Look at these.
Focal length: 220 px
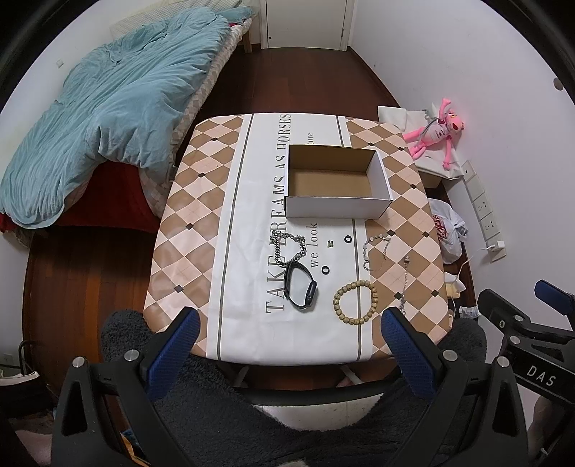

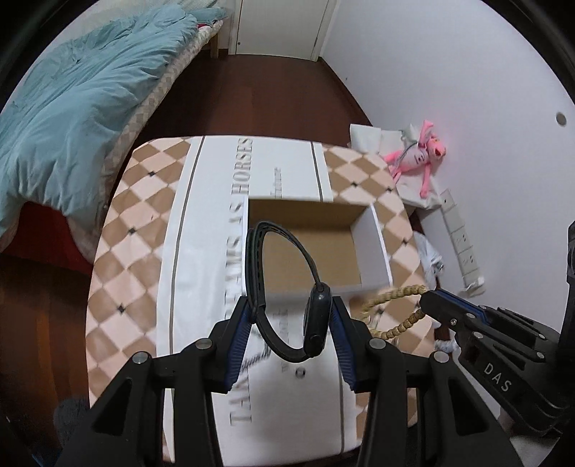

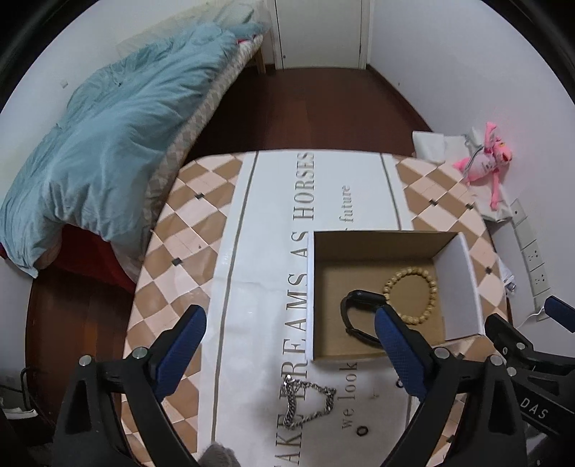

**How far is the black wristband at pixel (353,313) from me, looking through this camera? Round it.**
24 centimeters

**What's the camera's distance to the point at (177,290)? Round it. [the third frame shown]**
26 centimeters

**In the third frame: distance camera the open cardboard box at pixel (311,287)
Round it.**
18 centimeters

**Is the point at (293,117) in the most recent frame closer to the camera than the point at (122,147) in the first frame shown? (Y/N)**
N

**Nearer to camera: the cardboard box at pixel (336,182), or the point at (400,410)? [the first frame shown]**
The point at (400,410)

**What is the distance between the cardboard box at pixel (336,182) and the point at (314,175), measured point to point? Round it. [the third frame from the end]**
5 centimeters

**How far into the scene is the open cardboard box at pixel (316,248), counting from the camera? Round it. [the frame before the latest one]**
33 centimeters

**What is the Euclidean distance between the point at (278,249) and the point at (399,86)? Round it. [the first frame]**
149 centimeters

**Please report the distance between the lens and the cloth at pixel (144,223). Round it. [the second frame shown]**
29 centimeters

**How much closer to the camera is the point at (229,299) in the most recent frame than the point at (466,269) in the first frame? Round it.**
49 centimeters

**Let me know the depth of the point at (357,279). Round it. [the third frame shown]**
25 centimeters

